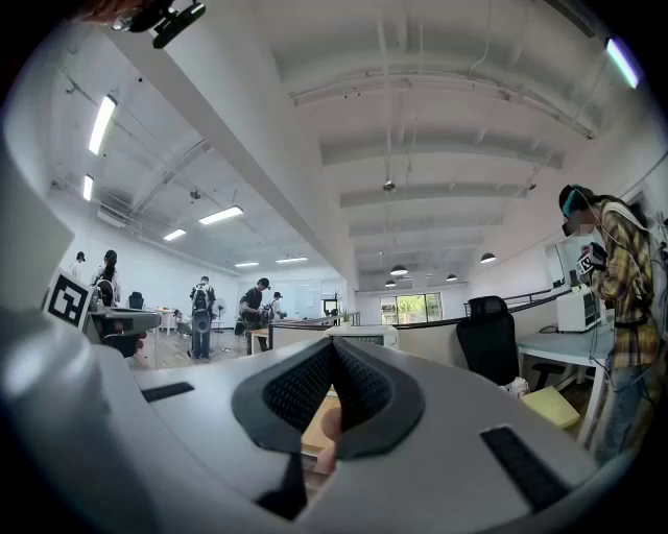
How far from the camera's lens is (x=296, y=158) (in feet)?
5.254

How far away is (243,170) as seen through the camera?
1023 millimetres

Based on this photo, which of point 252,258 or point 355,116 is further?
point 252,258

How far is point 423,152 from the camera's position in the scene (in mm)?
2083

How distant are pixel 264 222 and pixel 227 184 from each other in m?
1.671

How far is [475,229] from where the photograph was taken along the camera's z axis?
4.382 metres

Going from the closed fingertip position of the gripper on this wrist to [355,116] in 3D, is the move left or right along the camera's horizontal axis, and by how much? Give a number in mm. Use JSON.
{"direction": "right", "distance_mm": 293}

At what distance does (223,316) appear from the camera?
17.726 feet

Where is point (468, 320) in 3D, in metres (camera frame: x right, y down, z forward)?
(0.862, 0.383, 0.813)

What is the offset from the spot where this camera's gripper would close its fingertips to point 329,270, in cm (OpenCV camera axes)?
(-21.6, 28.7, 590.6)

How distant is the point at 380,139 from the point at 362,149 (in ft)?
1.109

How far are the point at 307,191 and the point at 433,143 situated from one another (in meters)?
2.288

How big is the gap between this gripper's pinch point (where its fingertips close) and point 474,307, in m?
1.178

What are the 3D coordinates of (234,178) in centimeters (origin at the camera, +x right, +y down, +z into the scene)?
(-205.7, -169.5, 269.3)

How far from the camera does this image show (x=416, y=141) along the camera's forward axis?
206.9cm

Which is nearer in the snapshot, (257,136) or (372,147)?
(257,136)

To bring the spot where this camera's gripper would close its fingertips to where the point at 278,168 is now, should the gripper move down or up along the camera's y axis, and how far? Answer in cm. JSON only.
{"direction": "up", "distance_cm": 88.8}

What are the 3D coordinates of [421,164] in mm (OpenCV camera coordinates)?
(1669, -1896, 2565)

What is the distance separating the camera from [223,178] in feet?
8.654

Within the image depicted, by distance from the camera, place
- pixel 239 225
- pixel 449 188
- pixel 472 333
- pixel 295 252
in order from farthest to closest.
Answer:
pixel 295 252
pixel 239 225
pixel 449 188
pixel 472 333

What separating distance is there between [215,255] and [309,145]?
19.187 feet

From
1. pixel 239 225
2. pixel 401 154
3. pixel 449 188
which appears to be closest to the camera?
pixel 401 154

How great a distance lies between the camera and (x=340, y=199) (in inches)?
145.96

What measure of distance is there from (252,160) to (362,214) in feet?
11.897

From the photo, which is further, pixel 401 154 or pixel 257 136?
pixel 401 154

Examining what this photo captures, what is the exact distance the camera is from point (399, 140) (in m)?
2.080

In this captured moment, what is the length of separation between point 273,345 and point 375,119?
119.18 inches
